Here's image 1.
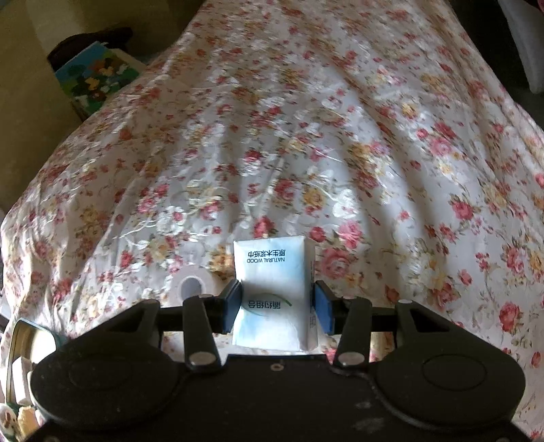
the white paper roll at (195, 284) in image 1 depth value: 21.1 cm
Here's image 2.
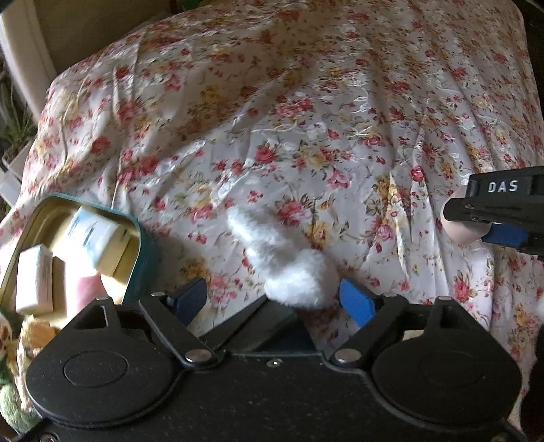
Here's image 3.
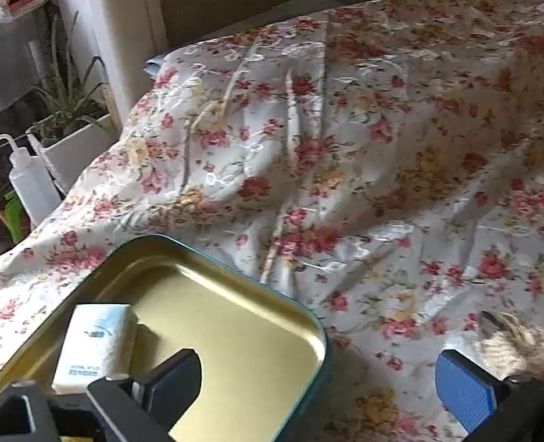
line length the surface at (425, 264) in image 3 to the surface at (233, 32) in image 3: 37.5 cm
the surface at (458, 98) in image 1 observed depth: 25.8 cm
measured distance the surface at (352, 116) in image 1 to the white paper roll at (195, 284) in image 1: 27.4 cm
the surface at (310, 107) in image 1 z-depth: 35.0 cm
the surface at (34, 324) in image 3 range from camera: 34.7 cm
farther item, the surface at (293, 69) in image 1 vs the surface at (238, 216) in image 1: The surface at (293, 69) in image 1
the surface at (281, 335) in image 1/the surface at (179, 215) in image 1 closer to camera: The surface at (281, 335) in image 1
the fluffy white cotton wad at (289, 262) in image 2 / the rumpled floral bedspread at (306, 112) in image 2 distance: 21.4 cm
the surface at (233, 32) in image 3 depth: 51.9 cm
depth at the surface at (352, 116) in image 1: 30.5 cm
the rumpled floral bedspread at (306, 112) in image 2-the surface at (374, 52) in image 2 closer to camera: The rumpled floral bedspread at (306, 112) in image 2
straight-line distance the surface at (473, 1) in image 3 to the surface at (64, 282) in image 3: 63.1 cm
